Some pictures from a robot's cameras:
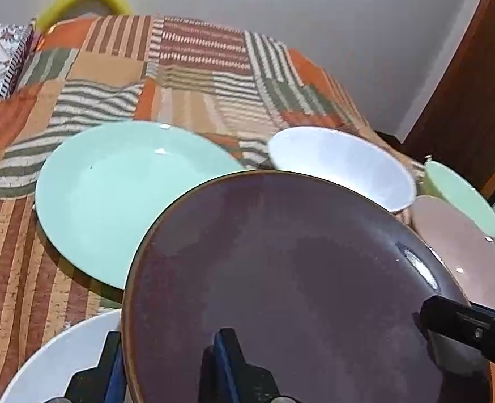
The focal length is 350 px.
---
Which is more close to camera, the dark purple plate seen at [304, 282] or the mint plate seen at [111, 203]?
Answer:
The dark purple plate.
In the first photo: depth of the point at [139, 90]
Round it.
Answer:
45 centimeters.
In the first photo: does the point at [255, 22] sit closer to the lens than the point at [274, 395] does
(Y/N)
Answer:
N.
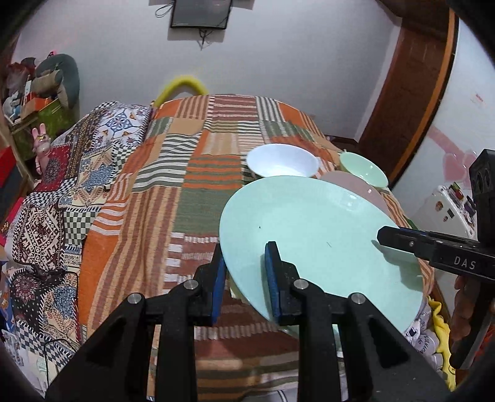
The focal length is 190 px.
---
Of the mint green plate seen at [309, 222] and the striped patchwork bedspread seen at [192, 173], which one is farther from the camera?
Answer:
The striped patchwork bedspread.
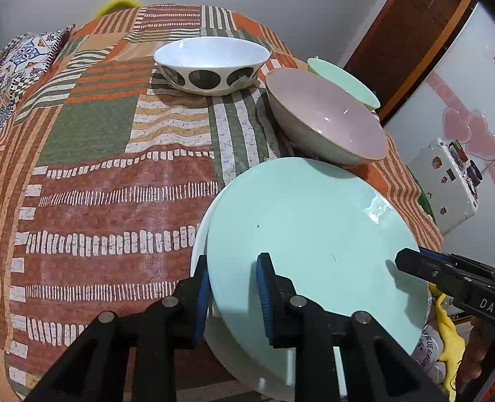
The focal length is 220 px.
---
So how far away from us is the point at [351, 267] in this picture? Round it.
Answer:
14 centimeters.
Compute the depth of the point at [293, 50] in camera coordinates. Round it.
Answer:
158 centimeters.
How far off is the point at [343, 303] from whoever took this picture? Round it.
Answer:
12 centimeters.
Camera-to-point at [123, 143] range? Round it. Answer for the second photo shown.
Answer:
51 centimeters.
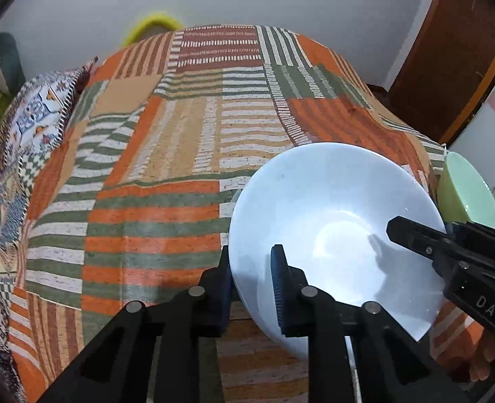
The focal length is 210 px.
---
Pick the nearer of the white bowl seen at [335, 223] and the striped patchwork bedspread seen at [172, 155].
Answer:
The white bowl.
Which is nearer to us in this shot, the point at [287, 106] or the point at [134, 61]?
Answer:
The point at [287, 106].
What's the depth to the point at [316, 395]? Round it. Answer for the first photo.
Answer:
12 centimeters.
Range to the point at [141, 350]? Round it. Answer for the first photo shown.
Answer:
10 centimeters.
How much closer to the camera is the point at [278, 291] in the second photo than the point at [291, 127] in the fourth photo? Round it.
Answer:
16 centimeters.
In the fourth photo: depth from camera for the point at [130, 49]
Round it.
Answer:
35 centimeters.
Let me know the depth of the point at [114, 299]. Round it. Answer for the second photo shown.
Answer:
19 centimeters.
